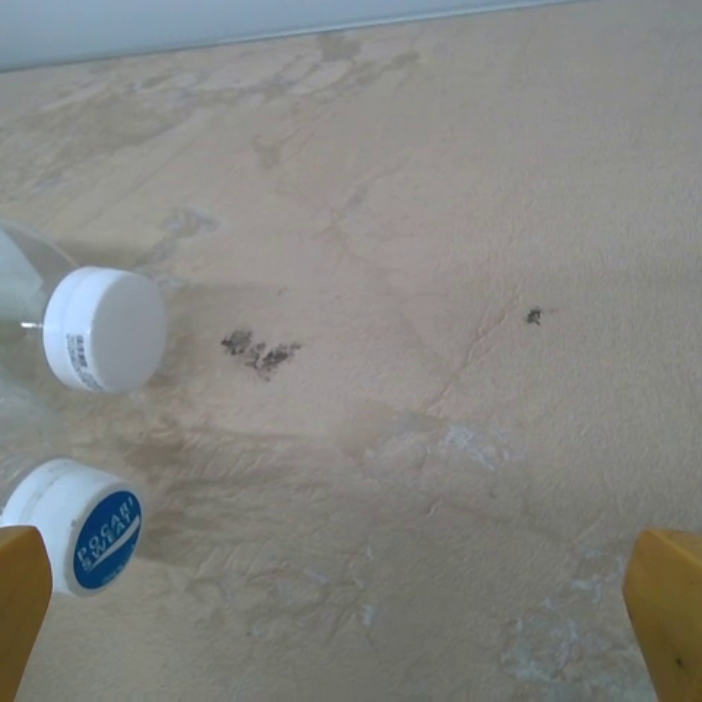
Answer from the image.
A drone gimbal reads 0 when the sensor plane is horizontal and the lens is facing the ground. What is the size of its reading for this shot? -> 40°
